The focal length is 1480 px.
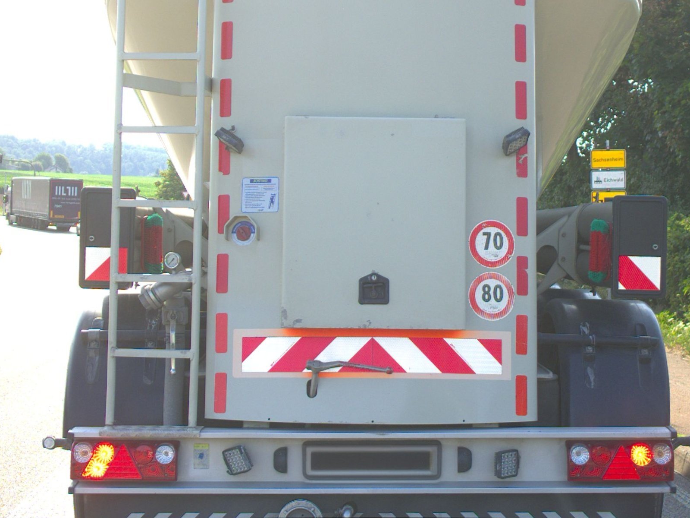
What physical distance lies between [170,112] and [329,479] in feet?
5.47

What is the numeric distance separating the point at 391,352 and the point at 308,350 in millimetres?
336

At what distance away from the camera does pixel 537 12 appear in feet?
20.0

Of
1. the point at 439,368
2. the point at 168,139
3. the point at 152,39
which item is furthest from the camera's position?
the point at 168,139

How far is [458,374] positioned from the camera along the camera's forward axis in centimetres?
587

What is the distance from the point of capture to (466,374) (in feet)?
19.1

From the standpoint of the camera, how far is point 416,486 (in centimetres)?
598

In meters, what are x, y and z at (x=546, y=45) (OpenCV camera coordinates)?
(0.85, -0.89, 6.19)

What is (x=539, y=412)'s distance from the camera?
595 cm

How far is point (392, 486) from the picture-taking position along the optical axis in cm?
586

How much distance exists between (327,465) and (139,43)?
7.01ft

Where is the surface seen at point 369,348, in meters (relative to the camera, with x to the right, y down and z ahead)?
(0.10, 0.35, 5.87)

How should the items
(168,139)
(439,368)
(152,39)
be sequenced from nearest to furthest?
(439,368) < (152,39) < (168,139)

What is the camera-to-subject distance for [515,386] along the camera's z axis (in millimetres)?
5966

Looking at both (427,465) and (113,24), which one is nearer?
(427,465)

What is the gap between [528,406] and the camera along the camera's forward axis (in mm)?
5895

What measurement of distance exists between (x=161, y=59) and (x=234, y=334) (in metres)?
1.44

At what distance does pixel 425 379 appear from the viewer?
5848mm

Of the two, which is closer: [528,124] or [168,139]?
[528,124]

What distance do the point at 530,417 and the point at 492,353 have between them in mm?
293

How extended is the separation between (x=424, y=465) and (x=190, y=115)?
6.99ft

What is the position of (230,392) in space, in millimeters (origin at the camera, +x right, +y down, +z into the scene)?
(-460, 527, 5909)
